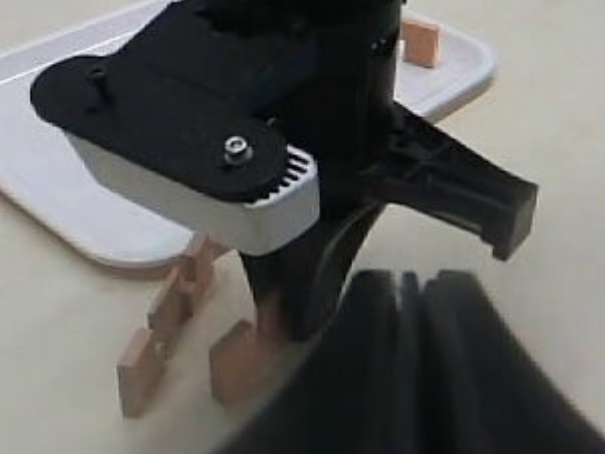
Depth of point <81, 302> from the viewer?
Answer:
16.1 in
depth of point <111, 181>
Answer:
10.3 in
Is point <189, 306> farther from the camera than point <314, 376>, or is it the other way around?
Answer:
point <189, 306>
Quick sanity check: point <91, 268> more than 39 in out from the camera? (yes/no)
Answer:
no
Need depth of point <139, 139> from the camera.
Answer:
9.8 in
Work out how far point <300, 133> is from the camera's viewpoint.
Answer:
11.4 in
